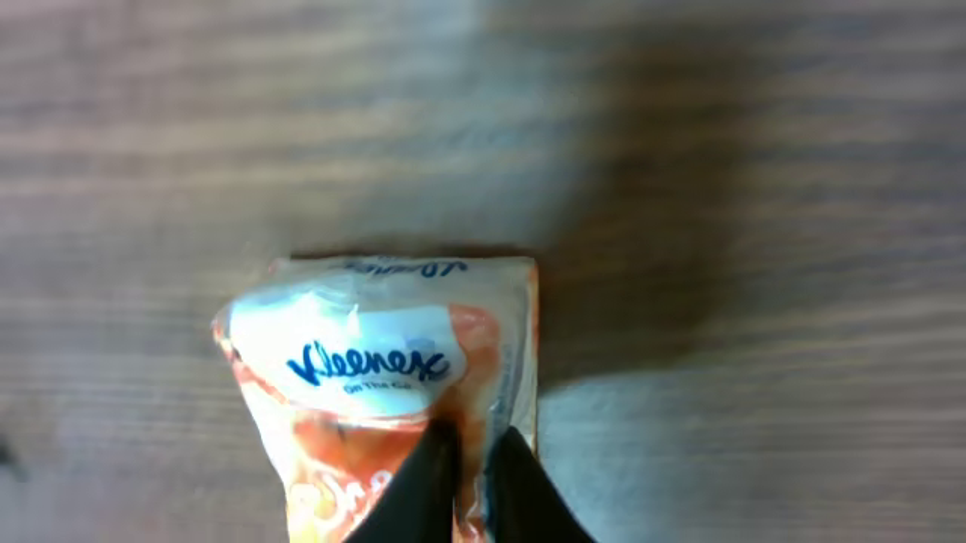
Q1. How far do I shift left or right to line up with the packet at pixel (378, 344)? Reply in plain English.
A1. For the packet: 16 mm left.

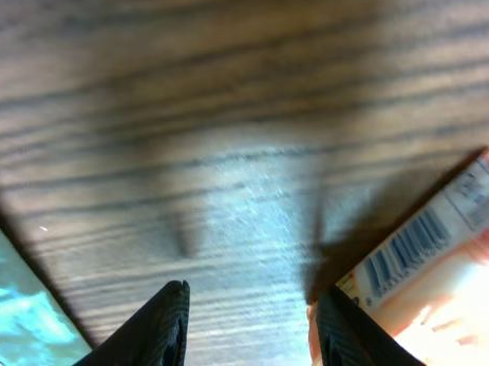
Q2. How far do I shift left or right to line up with the packet at pixel (473, 285)? Reply in plain English.
A2. For the packet at pixel (473, 285): 50 mm right.

